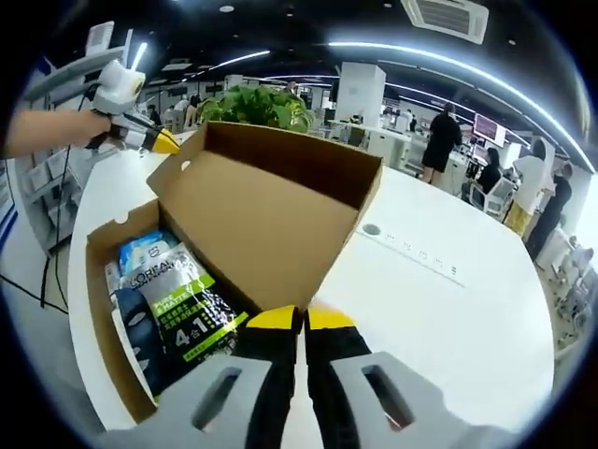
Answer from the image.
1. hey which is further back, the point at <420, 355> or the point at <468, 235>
point at <468, 235>
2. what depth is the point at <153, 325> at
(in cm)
12.3
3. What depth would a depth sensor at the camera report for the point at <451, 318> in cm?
22.0
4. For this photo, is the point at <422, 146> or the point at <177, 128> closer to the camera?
point at <422, 146>
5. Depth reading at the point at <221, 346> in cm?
12.9
